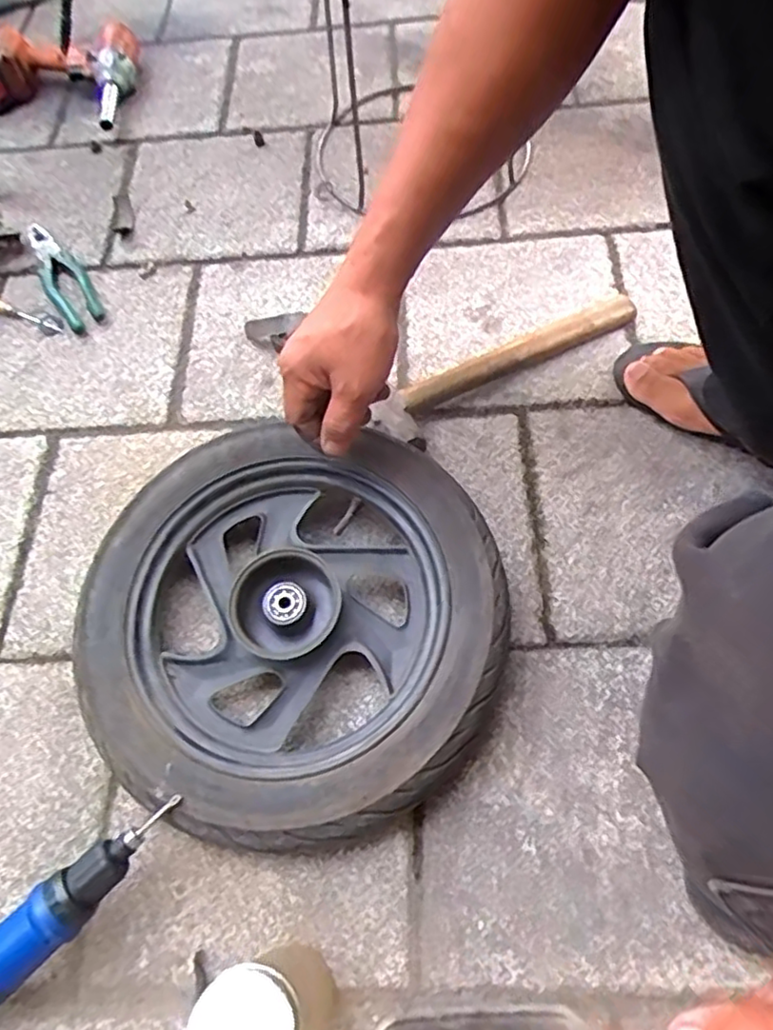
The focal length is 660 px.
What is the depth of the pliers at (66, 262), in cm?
81.3
